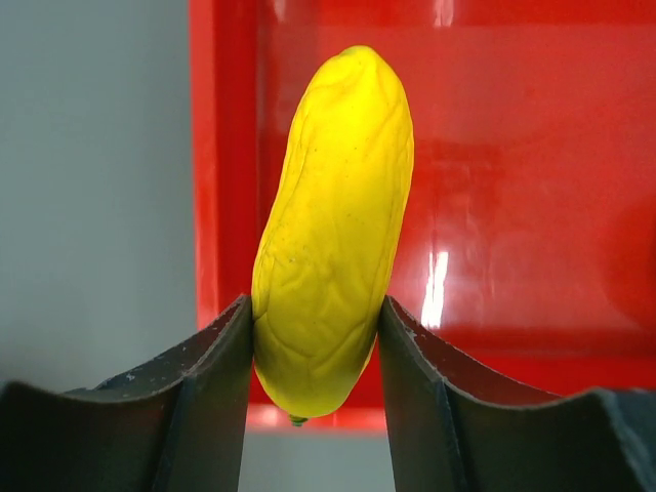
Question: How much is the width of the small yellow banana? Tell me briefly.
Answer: 42 mm, roughly.

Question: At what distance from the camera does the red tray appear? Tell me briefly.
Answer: Approximately 279 mm.

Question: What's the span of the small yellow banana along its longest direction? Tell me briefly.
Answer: close to 120 mm

